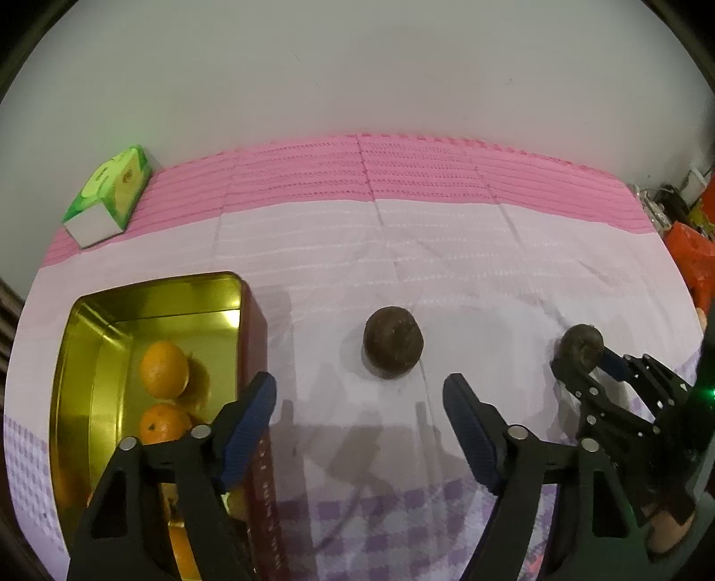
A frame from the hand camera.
In this picture, how far from the camera is the dark brown round fruit seen at (392, 343), in centimeters? No need to be exact. Use a full sentence.
Along the camera's viewing axis, the dark brown round fruit seen at (392, 343) is 16 cm out.
How far away from the viewer does point (370, 290) sit, in centimeters? No need to be exact. Use a full sentence.
From the look of it, point (370, 290) is 21 cm from the camera.
Which of point (478, 194) and point (520, 393) is at the front, depth-wise? Use a full sentence.
Comparing how far point (478, 194) and point (520, 393) are from the camera, the nearer is point (520, 393).
Estimate the distance that separates point (285, 463) and the dark brown round fruit seen at (392, 343). Report lengths in centimeters. No need to be exact. Use a full sentence.
Point (285, 463) and the dark brown round fruit seen at (392, 343) are 10 cm apart.
